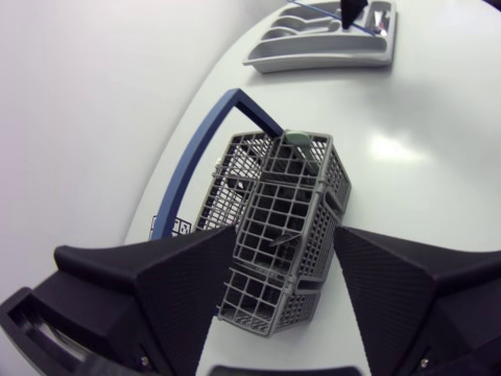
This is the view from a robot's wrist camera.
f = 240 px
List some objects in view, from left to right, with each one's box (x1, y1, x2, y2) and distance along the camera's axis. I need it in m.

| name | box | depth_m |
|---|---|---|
| gray plastic cutlery basket | [195, 133, 351, 336] | 0.248 |
| gray cutlery tray | [243, 0, 397, 73] | 0.508 |

